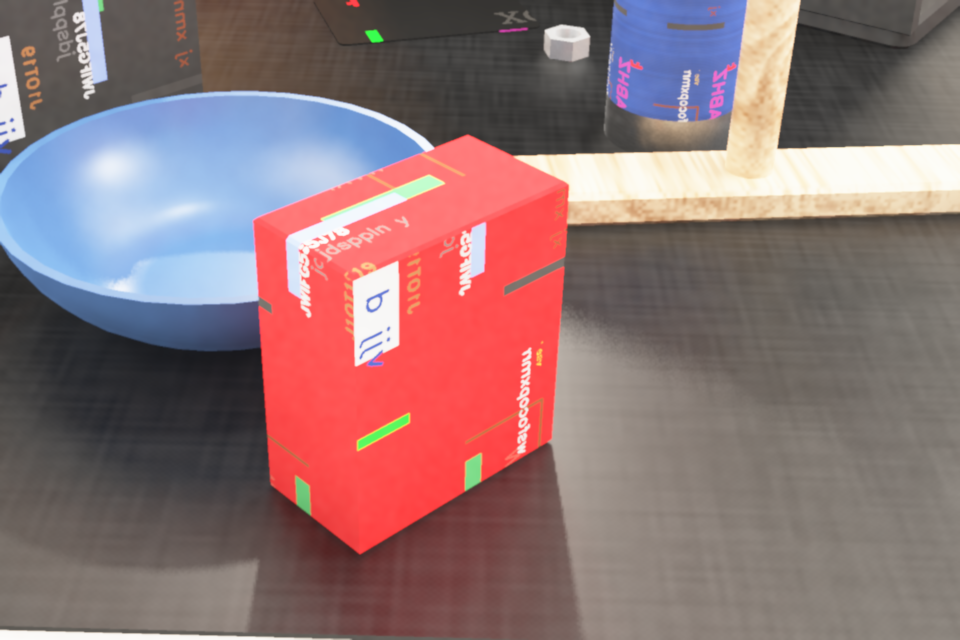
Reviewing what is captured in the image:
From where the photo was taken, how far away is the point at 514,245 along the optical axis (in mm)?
306

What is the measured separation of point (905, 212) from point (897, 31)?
0.147 meters

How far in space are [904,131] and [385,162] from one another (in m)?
0.203

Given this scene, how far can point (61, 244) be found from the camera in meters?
0.398

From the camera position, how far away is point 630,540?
0.320 m

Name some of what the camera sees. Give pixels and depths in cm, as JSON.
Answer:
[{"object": "bowl", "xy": [179, 205], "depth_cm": 43.1}]

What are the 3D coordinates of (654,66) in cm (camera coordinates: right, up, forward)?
(5.8, 8.4, 46.8)

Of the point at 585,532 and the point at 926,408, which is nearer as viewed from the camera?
the point at 585,532

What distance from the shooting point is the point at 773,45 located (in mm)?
424

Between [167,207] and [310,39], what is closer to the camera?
[167,207]

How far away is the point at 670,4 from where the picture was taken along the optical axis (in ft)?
1.493

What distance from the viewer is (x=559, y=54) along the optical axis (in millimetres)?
556

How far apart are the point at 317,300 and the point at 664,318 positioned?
142 millimetres

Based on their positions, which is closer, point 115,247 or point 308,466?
point 308,466

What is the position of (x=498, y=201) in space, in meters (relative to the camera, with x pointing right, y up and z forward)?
(0.004, 0.025, 0.302)

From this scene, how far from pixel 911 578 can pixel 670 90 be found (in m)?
0.210

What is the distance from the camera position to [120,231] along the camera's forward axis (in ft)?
1.368

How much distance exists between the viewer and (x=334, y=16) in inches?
23.17
